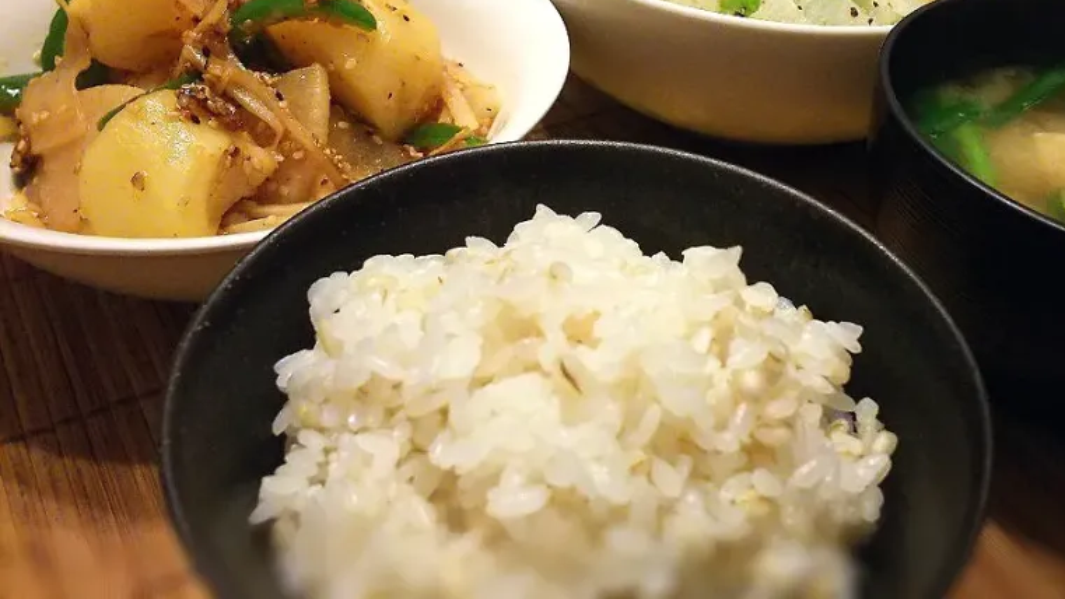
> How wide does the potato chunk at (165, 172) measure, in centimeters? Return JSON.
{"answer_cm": 4.4}
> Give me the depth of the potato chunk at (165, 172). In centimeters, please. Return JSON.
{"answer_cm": 32.9}
